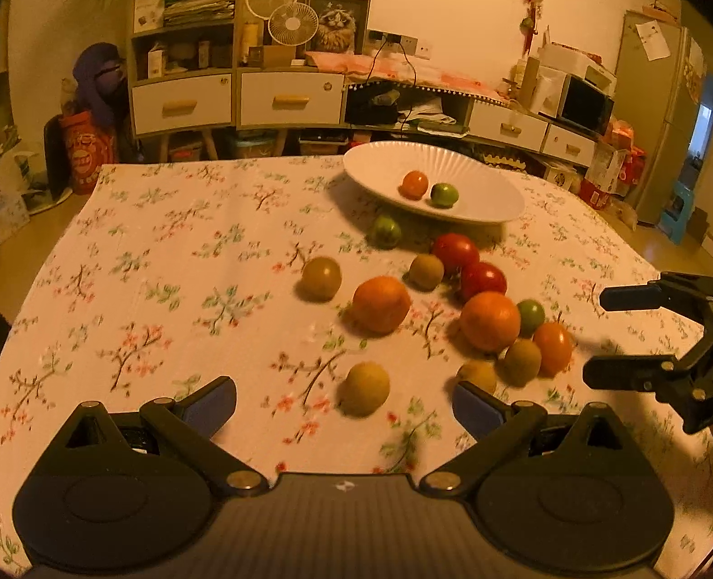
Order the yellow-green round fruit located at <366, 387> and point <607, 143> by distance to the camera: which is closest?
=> yellow-green round fruit located at <366, 387>
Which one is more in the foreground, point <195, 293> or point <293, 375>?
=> point <293, 375>
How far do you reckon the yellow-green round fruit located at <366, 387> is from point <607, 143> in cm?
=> 206.5
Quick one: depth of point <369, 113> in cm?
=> 113.8
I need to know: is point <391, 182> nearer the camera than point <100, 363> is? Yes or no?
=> no
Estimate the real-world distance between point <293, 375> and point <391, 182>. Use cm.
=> 27.3
